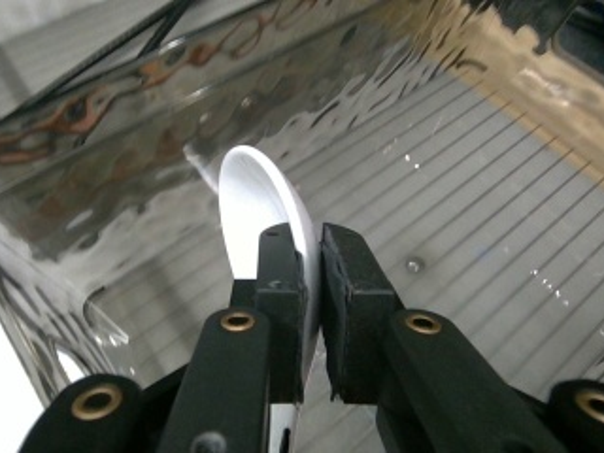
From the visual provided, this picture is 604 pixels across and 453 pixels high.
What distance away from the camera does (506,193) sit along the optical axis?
0.211m

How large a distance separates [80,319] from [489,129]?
220 millimetres

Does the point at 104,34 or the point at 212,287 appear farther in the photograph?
the point at 104,34

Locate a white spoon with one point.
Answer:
(257, 195)

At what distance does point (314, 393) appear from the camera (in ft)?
0.525

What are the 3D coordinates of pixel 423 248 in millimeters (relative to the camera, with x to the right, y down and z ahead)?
(55, 10, 193)

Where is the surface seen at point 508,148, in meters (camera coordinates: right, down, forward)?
(0.108, -0.041, 0.225)

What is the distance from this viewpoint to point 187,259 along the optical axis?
0.588 feet

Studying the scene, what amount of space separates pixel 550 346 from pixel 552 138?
114 millimetres

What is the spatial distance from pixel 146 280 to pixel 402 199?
0.413ft

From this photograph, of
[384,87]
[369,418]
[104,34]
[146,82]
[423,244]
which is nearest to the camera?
[146,82]

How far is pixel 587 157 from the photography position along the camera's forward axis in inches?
8.86

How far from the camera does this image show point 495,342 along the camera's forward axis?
6.93 inches

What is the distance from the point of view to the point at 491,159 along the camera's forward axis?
0.723ft

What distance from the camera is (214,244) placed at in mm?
184

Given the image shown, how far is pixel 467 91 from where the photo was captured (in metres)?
0.242

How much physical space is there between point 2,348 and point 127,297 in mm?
52

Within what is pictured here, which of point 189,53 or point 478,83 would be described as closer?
point 189,53
